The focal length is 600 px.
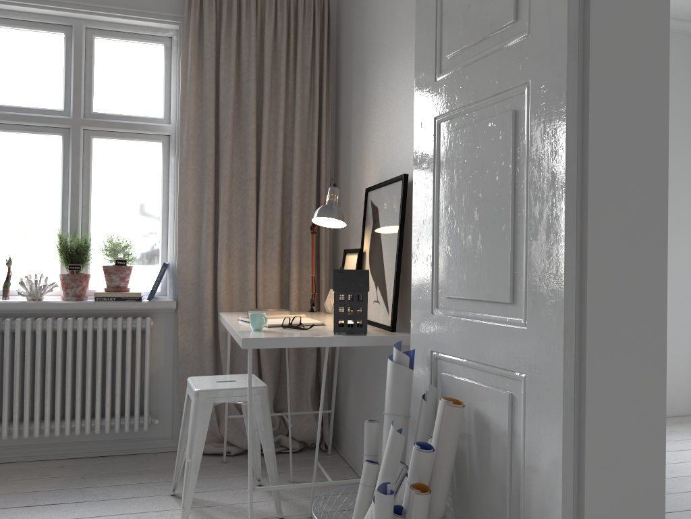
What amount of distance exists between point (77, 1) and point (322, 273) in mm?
1937

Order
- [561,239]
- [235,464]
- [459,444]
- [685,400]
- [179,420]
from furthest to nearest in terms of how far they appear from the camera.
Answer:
[685,400] → [179,420] → [235,464] → [459,444] → [561,239]

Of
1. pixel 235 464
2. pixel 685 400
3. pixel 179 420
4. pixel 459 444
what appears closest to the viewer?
pixel 459 444

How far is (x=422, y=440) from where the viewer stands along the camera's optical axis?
176cm

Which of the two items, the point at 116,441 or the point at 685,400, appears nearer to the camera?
the point at 116,441

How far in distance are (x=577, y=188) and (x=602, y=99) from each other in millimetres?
211

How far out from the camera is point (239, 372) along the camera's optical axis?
3248 millimetres

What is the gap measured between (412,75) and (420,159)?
2.08ft

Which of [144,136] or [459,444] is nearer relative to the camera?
[459,444]

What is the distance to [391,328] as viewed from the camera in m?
2.30

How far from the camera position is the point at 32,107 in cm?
321

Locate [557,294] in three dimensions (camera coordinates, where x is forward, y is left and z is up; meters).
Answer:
(1.37, -0.49, -0.08)

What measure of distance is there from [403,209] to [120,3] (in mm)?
2066

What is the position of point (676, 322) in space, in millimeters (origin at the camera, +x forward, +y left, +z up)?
(4247, -2349, -463)

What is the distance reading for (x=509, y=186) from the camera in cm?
153

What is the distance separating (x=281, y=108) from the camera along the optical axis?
336 centimetres

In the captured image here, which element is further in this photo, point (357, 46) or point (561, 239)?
point (357, 46)

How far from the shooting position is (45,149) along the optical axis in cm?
325

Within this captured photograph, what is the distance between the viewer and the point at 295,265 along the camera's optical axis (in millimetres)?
3297

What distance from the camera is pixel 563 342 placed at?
1.35 metres

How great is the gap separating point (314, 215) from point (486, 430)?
143cm

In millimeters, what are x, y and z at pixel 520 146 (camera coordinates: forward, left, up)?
(1505, -440, 279)

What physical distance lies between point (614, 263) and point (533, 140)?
35 centimetres
